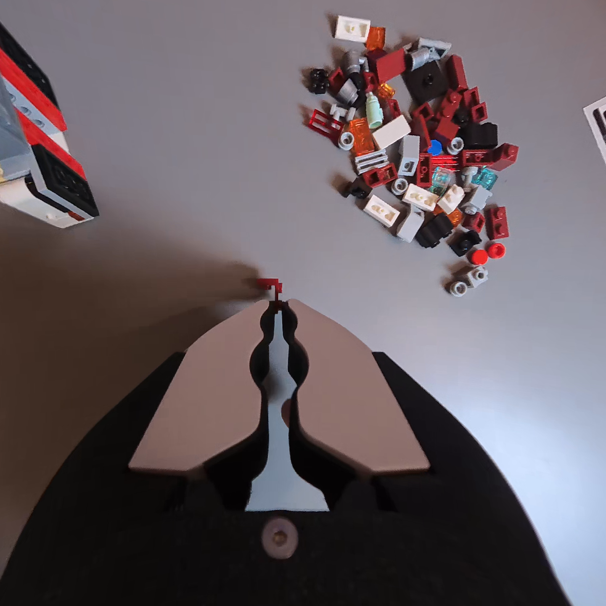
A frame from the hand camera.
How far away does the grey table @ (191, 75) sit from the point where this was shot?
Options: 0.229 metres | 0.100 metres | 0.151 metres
0.151 metres
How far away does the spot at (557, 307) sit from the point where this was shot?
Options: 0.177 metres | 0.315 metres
0.177 metres
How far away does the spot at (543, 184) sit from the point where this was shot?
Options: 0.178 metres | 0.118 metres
0.178 metres
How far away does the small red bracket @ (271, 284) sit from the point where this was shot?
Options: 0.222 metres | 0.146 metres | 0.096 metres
0.146 metres
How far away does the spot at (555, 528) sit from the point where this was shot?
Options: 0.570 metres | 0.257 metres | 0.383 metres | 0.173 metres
0.173 metres
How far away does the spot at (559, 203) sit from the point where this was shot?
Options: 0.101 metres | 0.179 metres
0.179 metres
